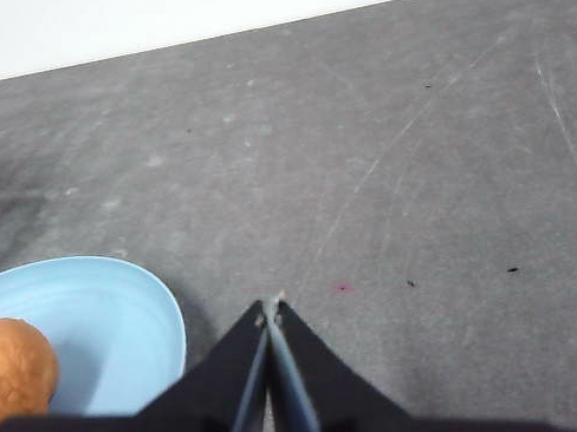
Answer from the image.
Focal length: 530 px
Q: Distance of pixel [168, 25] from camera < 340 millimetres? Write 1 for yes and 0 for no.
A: 0
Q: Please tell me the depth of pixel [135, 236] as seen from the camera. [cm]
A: 38.1 centimetres
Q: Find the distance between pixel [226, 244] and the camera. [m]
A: 0.353 metres
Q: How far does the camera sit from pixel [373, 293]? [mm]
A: 292 millimetres
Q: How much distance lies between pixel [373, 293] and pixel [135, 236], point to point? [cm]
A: 18.2 centimetres
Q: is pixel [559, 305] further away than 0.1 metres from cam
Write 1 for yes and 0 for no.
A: 1
